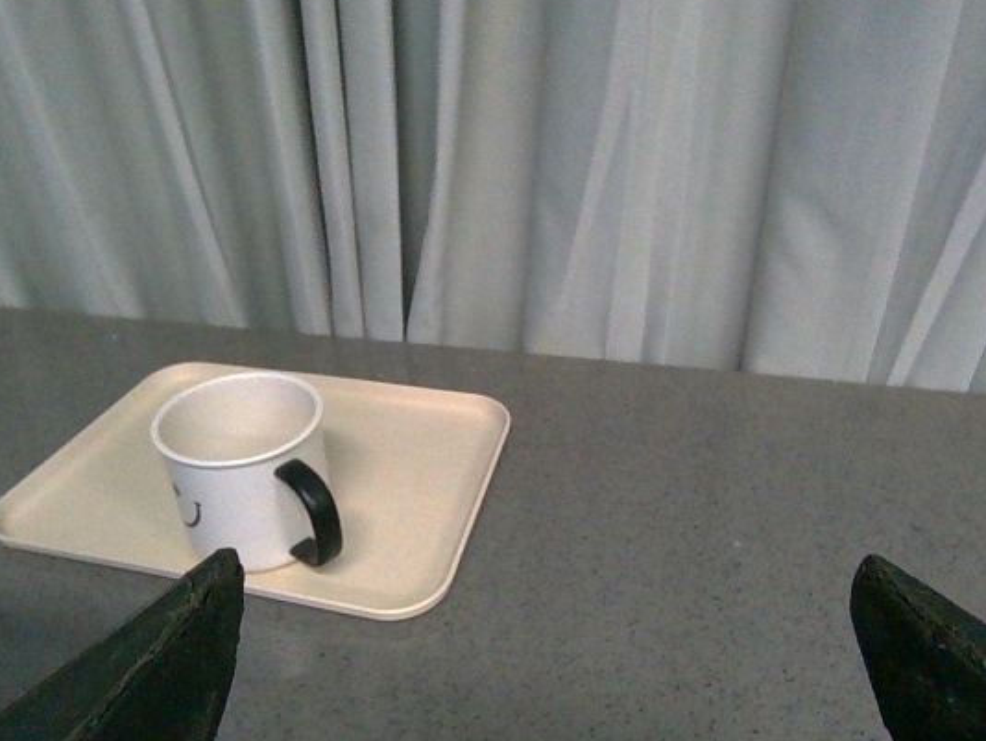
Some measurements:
> Does steering the gripper right carry it toward the mug?
A) Yes
B) No
B)
> Using the plate at (414, 494) as the anchor, say whether the mug is right or left of it in the image.
A) left
B) right
A)
